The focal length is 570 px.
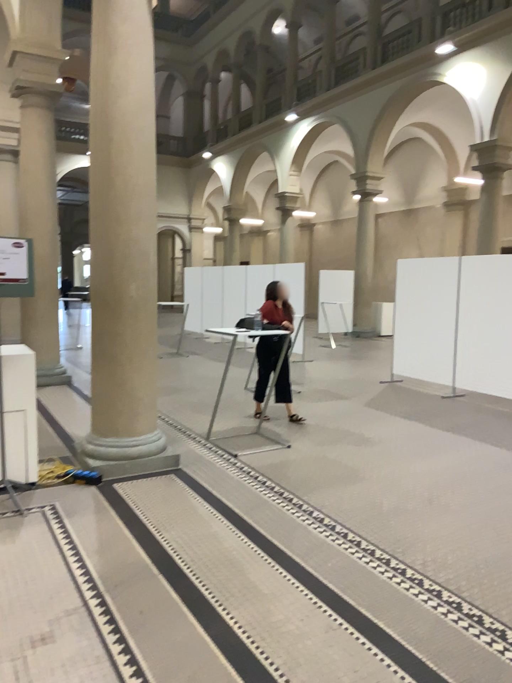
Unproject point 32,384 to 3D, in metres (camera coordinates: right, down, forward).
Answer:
(-1.62, 0.37, 4.15)

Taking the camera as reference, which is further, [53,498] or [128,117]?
[128,117]

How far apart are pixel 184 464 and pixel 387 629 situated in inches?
98.3

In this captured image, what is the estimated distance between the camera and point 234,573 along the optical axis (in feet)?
9.90

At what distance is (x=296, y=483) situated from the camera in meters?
4.40

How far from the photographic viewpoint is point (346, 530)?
3.57m

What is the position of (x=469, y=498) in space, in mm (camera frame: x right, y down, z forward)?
(1556, 1196, 4129)

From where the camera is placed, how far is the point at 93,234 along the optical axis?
446 cm

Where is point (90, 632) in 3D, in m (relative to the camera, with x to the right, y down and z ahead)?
(-0.72, 1.31, 2.49)

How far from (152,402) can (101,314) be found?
2.72 feet

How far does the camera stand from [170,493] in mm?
4090

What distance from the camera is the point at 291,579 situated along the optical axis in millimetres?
2975

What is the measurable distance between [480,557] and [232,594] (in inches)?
56.9

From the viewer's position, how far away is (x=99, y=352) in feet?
15.0

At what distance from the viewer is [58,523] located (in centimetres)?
359

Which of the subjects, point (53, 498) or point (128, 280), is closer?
point (53, 498)

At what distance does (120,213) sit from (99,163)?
42 cm

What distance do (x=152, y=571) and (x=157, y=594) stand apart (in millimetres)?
234

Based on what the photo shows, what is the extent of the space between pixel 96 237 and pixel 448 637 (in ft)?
11.6

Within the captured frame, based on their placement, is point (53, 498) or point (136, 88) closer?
point (53, 498)

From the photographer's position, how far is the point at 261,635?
2492 millimetres
